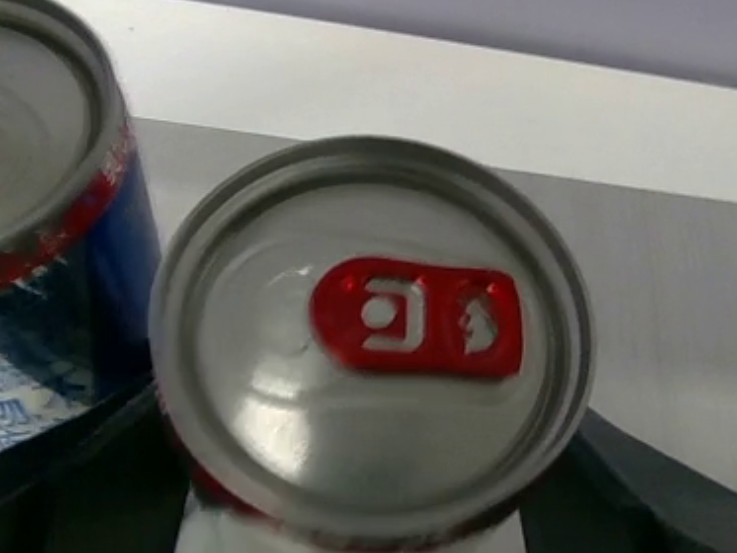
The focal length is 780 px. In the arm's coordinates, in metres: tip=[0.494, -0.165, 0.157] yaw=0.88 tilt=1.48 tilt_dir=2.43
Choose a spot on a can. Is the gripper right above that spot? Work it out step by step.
Can: pixel (372, 326)
Where the gripper would land: (353, 379)
Error right in the picture ≈ -0.003 m
Error up in the picture ≈ -0.022 m, ignoring height (the point only appears above the landing spot because of the viewpoint)
Picture right, in the arm's axes = (cos(yaw), sin(yaw)) = (cos(0.88), sin(0.88)) = (0.637, 0.771)
Picture up, in the arm's axes = (-sin(yaw), cos(yaw)) = (-0.771, 0.637)
Move = error right × picture right + error up × picture up = -0.003 × (0.637, 0.771) + (-0.022) × (-0.771, 0.637) = (0.015, -0.016) m
Goal = tip + move = (0.494, -0.165) + (0.015, -0.016) = (0.509, -0.181) m
Distance to move = √(0.015² + (-0.016)²) = 0.022 m
Lined up (within 0.02 m)? 0.022 ≥ 0.02, so no
